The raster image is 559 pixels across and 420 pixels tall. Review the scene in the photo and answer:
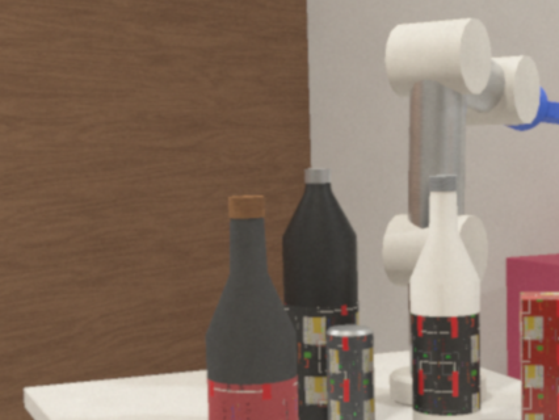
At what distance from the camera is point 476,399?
52.33 inches

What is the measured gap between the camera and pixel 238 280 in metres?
0.99

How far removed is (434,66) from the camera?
1.52m

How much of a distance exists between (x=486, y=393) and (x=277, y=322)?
0.66 m

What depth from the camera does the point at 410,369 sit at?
1576mm

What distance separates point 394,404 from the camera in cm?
155.3

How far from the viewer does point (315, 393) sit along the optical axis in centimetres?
137.7

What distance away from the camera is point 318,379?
1376 millimetres

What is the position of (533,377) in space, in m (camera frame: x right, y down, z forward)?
(0.287, 0.189, 1.364)

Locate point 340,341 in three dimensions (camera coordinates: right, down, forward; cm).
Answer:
(6.7, 14.5, 132.3)

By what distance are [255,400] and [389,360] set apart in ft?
3.00

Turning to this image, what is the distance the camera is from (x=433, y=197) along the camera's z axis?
1.33m

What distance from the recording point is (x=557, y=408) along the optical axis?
4.469ft

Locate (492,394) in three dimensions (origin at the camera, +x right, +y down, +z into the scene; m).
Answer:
(0.283, 0.245, 1.601)

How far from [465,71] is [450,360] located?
15.62 inches
